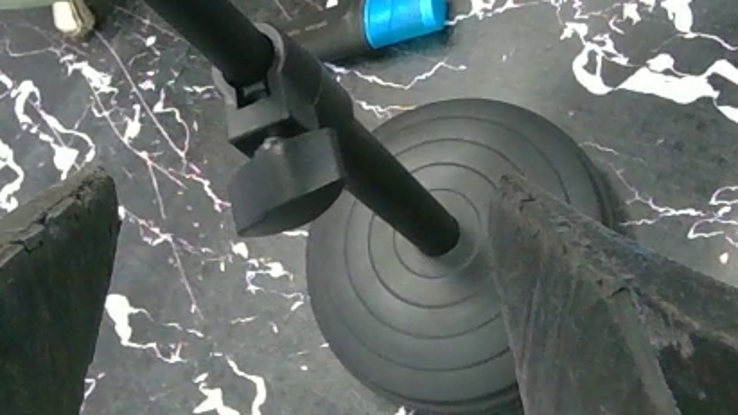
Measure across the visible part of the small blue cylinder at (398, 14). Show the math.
Physical size ≈ 3.7 cm
Edge pixels: (363, 25), (446, 1)
Apparent size = √((446 − 363)² + (25 − 1)²) = 86 px
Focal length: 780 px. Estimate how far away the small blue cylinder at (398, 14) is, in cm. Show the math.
Depth = focal length × physical size ÷ apparent size = 780 × 3.7 ÷ 86 = 33.6 cm
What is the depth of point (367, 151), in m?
0.190
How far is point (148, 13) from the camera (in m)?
0.451
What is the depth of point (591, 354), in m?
0.094
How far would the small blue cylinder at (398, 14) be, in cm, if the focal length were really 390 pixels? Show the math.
Depth = focal length × physical size ÷ apparent size = 390 × 3.7 ÷ 86 = 16.8 cm
